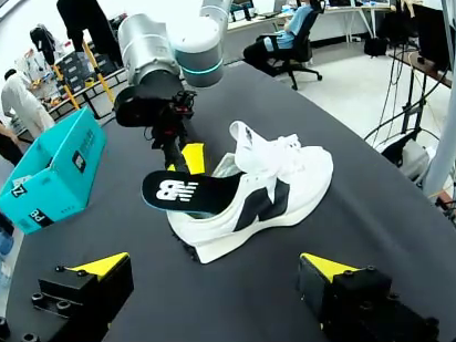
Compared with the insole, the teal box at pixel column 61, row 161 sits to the left in the photo.
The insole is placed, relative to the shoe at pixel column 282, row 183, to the left in this shot.
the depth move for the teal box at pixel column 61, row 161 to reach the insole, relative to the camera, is closer
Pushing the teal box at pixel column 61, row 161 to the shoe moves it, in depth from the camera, closer
